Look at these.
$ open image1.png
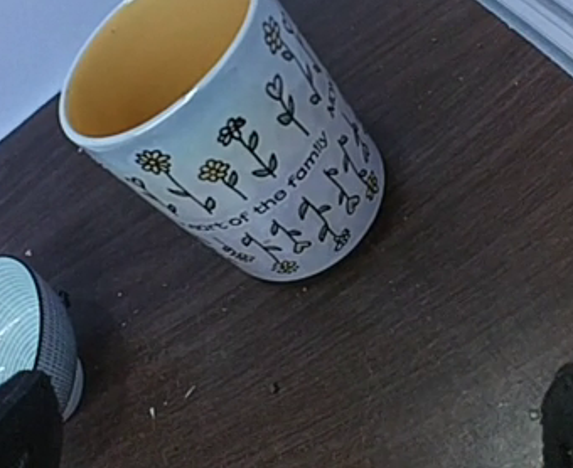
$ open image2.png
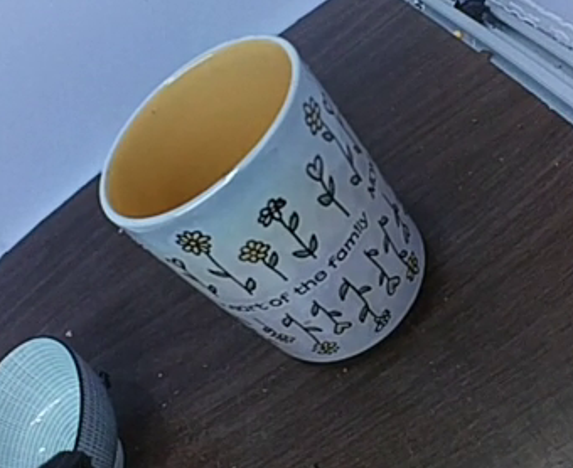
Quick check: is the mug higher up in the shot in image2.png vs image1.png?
no
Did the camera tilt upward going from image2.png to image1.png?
no
